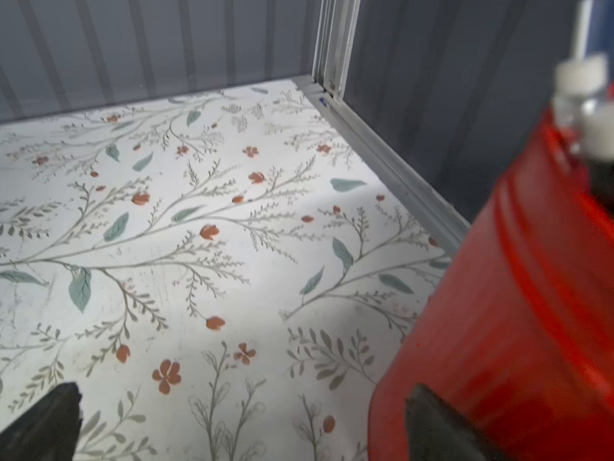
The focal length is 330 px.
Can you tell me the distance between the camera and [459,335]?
0.324 feet

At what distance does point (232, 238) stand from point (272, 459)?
137mm

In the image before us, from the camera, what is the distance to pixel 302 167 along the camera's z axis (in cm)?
31.8

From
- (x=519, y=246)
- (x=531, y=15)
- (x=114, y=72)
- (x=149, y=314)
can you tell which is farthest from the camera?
(x=114, y=72)

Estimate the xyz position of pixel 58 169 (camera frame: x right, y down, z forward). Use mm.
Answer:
(-241, -55, 277)

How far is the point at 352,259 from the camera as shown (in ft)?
0.832

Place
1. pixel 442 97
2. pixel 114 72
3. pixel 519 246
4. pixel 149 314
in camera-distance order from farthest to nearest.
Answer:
pixel 114 72
pixel 442 97
pixel 149 314
pixel 519 246

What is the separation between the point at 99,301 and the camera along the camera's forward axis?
201 millimetres

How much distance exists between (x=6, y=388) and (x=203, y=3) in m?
0.407

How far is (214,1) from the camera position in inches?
14.85

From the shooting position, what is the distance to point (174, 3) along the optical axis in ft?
1.172

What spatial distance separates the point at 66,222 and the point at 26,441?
227 mm

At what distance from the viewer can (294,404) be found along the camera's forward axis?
0.599ft

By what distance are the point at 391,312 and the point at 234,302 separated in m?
0.102

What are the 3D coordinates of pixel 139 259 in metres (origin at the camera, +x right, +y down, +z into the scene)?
(-0.124, 0.021, 0.226)

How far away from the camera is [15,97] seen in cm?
33.7

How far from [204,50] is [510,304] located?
443mm

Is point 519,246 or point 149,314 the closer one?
point 519,246

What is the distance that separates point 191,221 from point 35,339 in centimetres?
12.8

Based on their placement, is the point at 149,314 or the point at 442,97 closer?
the point at 149,314

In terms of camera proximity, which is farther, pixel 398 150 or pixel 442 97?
pixel 398 150

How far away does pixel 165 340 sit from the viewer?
192 mm

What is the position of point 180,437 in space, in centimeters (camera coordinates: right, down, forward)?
(-6.5, 9.9, 16.3)
